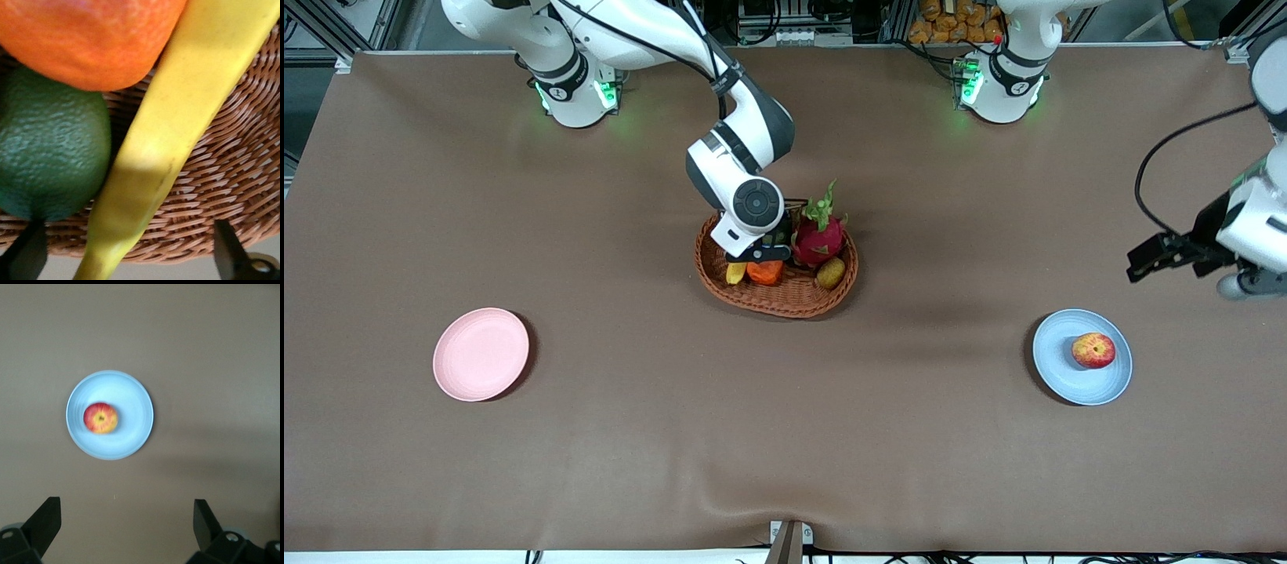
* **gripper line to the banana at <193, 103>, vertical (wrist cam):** Up by 2.7 inches
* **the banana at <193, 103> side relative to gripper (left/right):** Right
